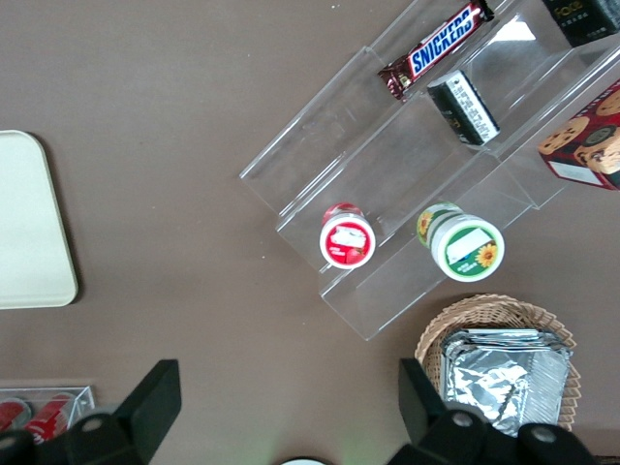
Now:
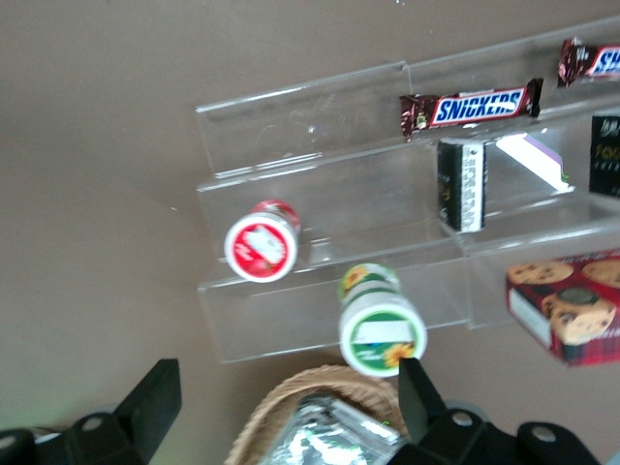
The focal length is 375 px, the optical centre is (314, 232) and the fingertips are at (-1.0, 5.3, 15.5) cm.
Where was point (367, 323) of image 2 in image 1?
[451, 245]
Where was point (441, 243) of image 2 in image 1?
[475, 160]
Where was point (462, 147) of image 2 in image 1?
[446, 83]
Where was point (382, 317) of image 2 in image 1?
[459, 235]
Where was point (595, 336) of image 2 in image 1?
out of view
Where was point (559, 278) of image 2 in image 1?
[580, 130]
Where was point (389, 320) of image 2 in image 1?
[466, 234]
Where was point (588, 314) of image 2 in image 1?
[613, 142]
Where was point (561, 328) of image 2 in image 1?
[598, 165]
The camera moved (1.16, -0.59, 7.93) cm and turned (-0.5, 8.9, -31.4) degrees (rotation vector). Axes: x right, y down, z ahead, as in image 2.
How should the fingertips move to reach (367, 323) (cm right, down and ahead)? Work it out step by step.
Match in image 1: (451, 245)
Lens distortion: small
With the camera's turn undone = (451, 245) rotated by (0.5, -8.9, 31.4) degrees = (366, 293)
Disparity in y = 293 - 323 = -30 px
Pixels from centre = 293 - 232 = 61 px
Depth = (focal length * move down - pixels from centre * move ahead) / disparity = (375 * (-0.59) - 61 * 7.93) / (-30) = (-221.25 - 483.73) / (-30) = -704.98 / (-30) = 23.5 cm
Right of the camera = (x - centre x) * depth / focal length = (367 - 314) * 23.5 / 375 = 3.3 cm
Down from the camera = (y - centre y) * depth / focal length = (323 - 232) * 23.5 / 375 = 5.7 cm
Offset = (right, down, depth) - fingertips = (3.3, 5.7, 23.5) - (-1.0, 5.3, 15.5) = (4.3, 0.4, 8.0) cm
Between the fingers? no
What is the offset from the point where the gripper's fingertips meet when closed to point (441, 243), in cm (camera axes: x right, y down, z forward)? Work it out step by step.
Match in image 1: (475, 160)
Lens distortion: small, but the shift is too small to rely on once the turn is undone
Depth by eye: about 31.7 cm
Right of the camera = (x - centre x) * depth / focal length = (441 - 314) * 31.7 / 375 = 10.7 cm
Down from the camera = (y - centre y) * depth / focal length = (243 - 232) * 31.7 / 375 = 0.9 cm
Offset = (right, down, depth) - fingertips = (10.7, 0.9, 31.7) - (-1.0, 5.3, 15.5) = (11.7, -4.4, 16.2) cm
Between the fingers? no
